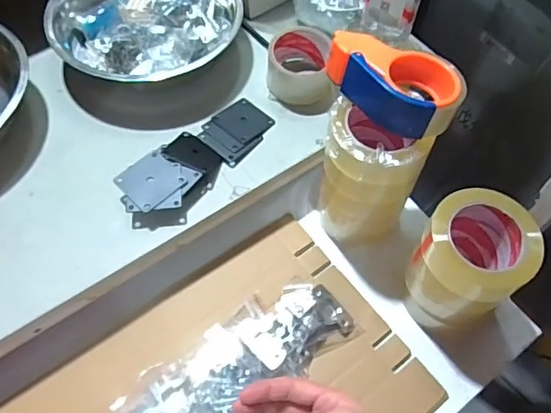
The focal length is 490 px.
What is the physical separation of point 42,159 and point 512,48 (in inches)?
26.93

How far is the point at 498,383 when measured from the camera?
49.46 inches

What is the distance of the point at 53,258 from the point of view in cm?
56.4

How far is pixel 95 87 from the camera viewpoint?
68.3 centimetres

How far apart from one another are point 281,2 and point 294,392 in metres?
0.56

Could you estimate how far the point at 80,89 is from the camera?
0.68 m

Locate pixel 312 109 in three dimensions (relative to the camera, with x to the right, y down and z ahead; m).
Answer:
(0.051, -0.132, 0.664)

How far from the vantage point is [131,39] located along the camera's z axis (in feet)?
2.14

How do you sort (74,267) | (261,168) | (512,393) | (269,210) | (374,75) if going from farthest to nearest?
(512,393) → (269,210) → (261,168) → (74,267) → (374,75)

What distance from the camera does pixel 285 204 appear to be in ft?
2.27

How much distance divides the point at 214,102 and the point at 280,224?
0.19 meters

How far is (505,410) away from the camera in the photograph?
1232mm

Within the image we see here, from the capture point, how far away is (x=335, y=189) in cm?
59.3

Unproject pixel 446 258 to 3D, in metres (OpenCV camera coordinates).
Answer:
(0.177, 0.053, 0.507)

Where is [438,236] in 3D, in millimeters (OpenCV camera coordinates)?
(168, 31, 504)

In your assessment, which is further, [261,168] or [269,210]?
[269,210]

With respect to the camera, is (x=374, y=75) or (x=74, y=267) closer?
(x=374, y=75)

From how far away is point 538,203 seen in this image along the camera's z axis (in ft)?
2.21

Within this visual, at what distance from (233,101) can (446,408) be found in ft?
1.53

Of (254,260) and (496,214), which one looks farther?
(254,260)

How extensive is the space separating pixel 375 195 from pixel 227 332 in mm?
234

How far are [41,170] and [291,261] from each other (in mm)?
330

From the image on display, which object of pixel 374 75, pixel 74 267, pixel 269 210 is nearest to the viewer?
pixel 374 75
